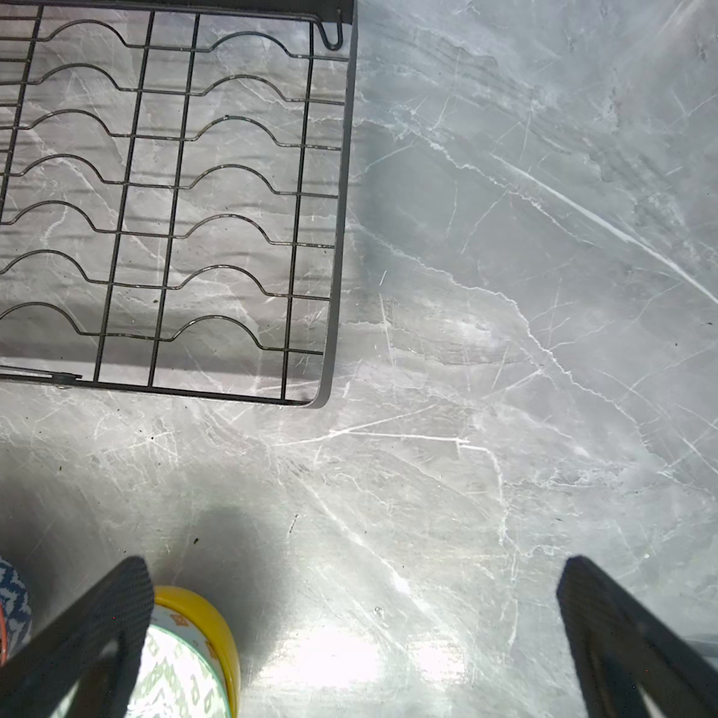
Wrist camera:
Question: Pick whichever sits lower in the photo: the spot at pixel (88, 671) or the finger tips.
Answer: the spot at pixel (88, 671)

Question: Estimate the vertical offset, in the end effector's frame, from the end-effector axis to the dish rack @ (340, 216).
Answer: 1.3 inches up

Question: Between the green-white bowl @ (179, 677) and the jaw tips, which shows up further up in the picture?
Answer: the jaw tips

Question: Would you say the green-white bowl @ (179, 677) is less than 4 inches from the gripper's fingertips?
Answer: no

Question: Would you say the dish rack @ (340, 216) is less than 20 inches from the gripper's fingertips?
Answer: yes

